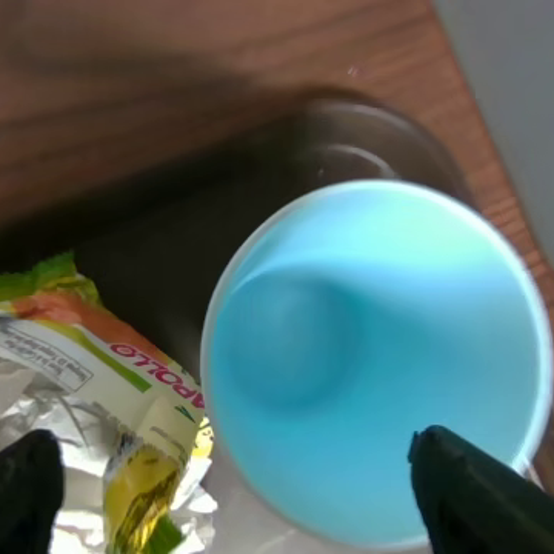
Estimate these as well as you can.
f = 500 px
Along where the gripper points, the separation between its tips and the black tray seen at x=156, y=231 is 10 centimetres.
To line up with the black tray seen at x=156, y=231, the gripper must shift left.
